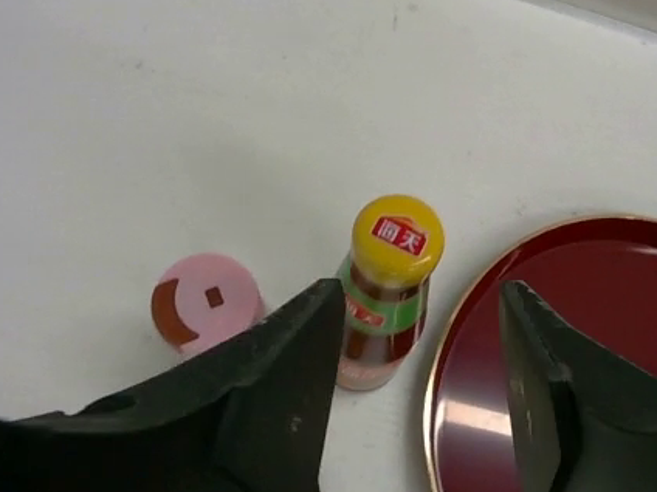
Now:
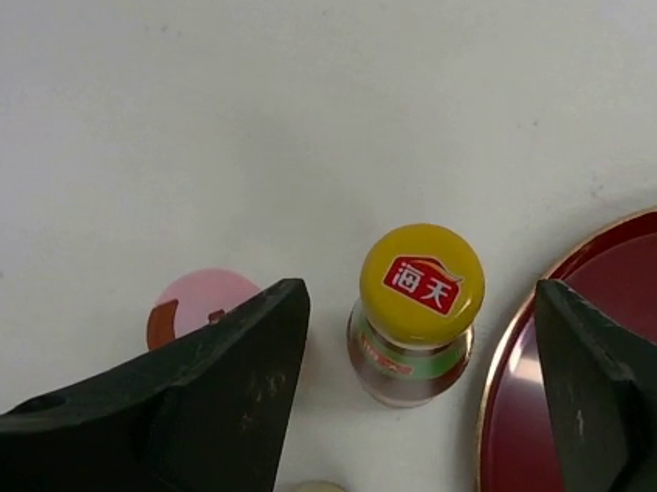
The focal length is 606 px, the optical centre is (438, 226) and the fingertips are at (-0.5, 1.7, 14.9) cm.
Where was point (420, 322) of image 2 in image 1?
[398, 263]
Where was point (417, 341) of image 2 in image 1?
[393, 283]
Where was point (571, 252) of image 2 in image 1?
[499, 258]
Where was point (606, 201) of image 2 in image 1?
[528, 218]
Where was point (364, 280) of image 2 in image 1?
[356, 234]
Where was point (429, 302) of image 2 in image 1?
[406, 247]
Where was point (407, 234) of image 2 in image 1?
[387, 201]
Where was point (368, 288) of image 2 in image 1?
[359, 241]
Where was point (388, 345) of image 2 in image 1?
[369, 291]
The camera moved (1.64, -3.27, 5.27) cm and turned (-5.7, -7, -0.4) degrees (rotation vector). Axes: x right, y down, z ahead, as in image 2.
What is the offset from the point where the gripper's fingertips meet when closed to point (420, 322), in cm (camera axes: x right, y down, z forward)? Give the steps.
In image 1: (398, 263)
Lens distortion: small
With the camera's turn undone = (398, 263) rotated by (5.7, 7, 0.4) degrees = (472, 203)
Disparity in y = 203 - 322 = -119 px
Pixels from centre = 203 - 226 = -23 px
Depth = (focal length * move down - pixels from centre * move ahead) / disparity = (606 * (-3.27) - (-23) * 5.27) / (-119) = (-1981.62 - (-121.21)) / (-119) = -1860.41 / (-119) = 15.6 cm
Right of the camera = (x - centre x) * depth / focal length = (420 - 438) * 15.6 / 606 = -0.5 cm
Down from the camera = (y - centre y) * depth / focal length = (322 - 226) * 15.6 / 606 = 2.5 cm
Offset = (right, down, depth) - fingertips = (-0.5, 2.5, 15.6) - (-0.5, 1.7, 14.9) = (0.0, 0.8, 0.7) cm
Would closing now pinch that exact spot? maybe
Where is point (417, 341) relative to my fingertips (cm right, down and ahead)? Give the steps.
In image 1: (393, 283)
Lens distortion: small
With the camera's turn undone = (393, 283) rotated by (5.7, 7, 0.4) degrees = (467, 222)
Disparity in y = 222 - 341 = -119 px
Pixels from centre = 222 - 226 = -4 px
Depth = (focal length * move down - pixels from centre * move ahead) / disparity = (606 * (-3.27) - (-4) * 5.27) / (-119) = (-1981.62 - (-21.08)) / (-119) = -1960.54 / (-119) = 16.5 cm
Right of the camera = (x - centre x) * depth / focal length = (417 - 438) * 16.5 / 606 = -0.6 cm
Down from the camera = (y - centre y) * depth / focal length = (341 - 226) * 16.5 / 606 = 3.1 cm
Offset = (right, down, depth) - fingertips = (-0.6, 3.1, 16.5) - (-0.5, 1.7, 14.9) = (-0.1, 1.4, 1.6) cm
Would closing now pinch that exact spot? no
